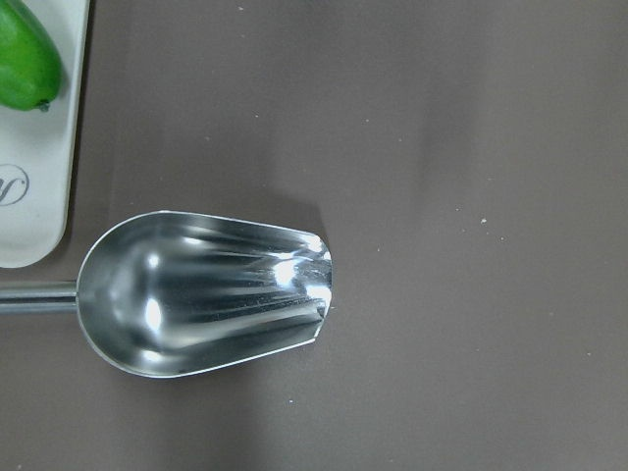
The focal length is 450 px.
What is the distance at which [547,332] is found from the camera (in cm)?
31.1

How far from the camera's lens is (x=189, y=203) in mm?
293

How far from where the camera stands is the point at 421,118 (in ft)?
0.947

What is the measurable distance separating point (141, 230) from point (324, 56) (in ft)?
0.500

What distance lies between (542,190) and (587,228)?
1.60 inches

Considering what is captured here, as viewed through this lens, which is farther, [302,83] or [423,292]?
[423,292]

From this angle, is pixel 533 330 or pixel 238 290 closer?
pixel 238 290

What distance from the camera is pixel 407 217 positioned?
29.7 centimetres

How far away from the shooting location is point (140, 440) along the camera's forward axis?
0.315m

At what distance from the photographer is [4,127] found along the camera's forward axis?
28.2cm

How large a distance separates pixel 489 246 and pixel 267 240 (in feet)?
0.481

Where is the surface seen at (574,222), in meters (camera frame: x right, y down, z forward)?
(0.172, -0.008, 0.300)

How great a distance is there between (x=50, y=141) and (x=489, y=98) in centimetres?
27.7

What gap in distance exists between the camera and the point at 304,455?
1.048 feet

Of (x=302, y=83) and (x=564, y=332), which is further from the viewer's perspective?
(x=564, y=332)

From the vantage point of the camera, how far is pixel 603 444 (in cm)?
32.3

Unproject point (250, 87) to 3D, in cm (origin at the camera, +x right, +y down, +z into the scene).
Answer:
(-4.0, -9.2, 28.4)

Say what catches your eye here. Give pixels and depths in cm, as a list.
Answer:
- metal scoop (207, 292): 28.3 cm
